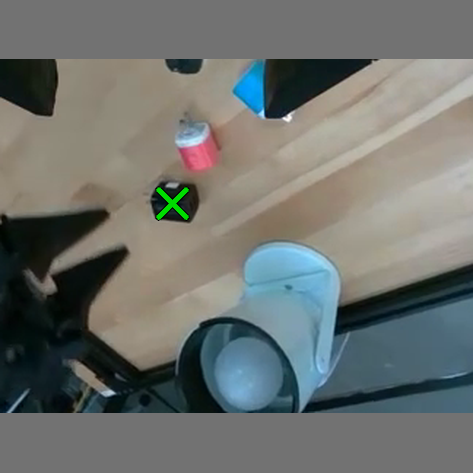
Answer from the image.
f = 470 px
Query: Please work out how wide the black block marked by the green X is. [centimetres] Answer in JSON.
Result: {"answer_cm": 5}
